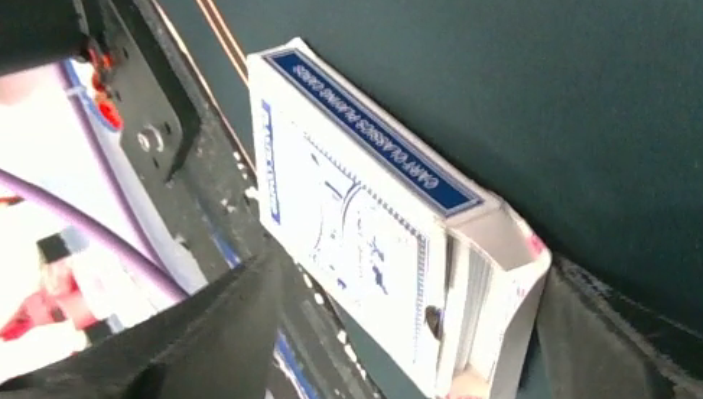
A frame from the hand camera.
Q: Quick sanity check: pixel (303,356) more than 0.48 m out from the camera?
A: No
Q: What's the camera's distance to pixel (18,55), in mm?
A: 291 mm
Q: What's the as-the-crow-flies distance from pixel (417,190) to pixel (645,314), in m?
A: 0.062 m
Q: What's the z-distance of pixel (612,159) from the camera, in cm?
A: 11.9 cm
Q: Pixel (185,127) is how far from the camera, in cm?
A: 28.2 cm
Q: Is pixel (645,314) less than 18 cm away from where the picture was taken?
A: Yes
